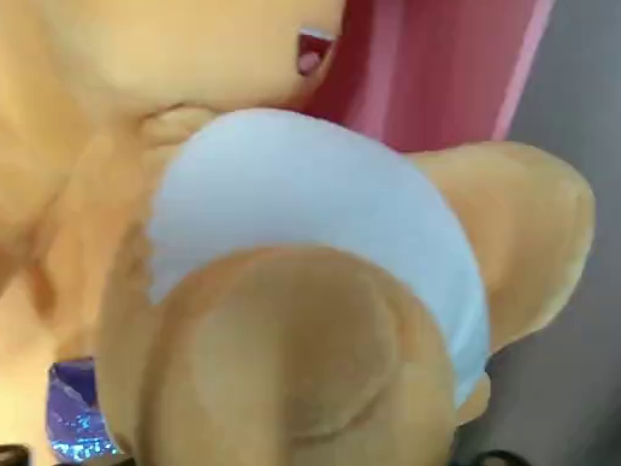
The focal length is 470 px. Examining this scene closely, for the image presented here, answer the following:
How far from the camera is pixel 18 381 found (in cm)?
14.0

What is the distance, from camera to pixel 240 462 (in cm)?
7.5

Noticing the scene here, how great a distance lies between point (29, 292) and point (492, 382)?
387 mm

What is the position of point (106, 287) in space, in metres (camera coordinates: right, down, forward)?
(-0.043, 0.012, 0.101)

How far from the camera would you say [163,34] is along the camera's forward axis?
11.6 cm

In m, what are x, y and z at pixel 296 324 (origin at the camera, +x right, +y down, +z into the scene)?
(-0.002, 0.015, 0.077)

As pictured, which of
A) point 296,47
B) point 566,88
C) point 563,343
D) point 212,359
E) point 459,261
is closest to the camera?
point 212,359

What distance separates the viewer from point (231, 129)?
0.114 m

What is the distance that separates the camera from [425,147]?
7.40 inches

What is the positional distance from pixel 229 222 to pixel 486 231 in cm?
6.8

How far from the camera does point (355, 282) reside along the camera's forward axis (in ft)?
0.262

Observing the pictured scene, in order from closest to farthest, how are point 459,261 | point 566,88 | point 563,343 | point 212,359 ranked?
1. point 212,359
2. point 459,261
3. point 566,88
4. point 563,343

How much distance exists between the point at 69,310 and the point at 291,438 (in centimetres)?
8.4

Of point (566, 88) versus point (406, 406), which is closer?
point (406, 406)

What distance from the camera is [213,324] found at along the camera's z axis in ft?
0.251

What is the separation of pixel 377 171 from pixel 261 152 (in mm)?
24

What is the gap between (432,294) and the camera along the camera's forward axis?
0.103 meters

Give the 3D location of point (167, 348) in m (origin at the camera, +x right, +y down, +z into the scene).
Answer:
(-0.024, 0.020, 0.080)

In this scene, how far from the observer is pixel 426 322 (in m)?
0.093

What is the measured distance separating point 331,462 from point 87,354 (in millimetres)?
86

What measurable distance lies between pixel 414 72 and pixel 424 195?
109 millimetres

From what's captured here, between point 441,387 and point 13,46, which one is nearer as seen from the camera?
point 441,387
